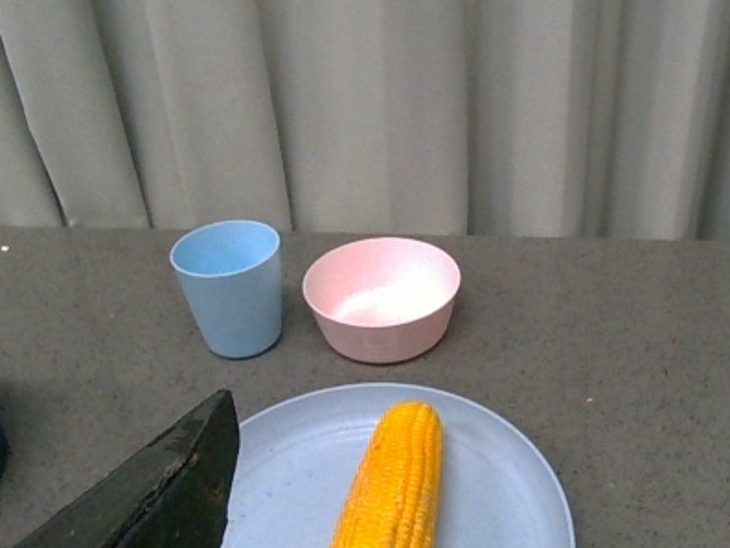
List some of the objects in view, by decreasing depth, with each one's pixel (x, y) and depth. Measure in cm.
pink bowl: [374, 300]; 61.0 cm
blue cup: [228, 273]; 50.2 cm

